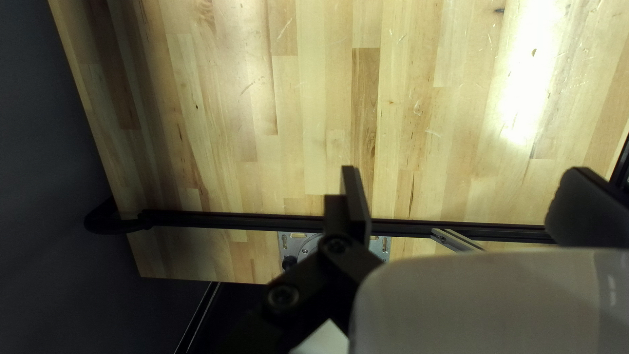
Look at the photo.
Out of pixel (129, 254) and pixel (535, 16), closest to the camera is pixel (535, 16).
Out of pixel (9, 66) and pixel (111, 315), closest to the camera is pixel (9, 66).
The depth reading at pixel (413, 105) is 468 millimetres.
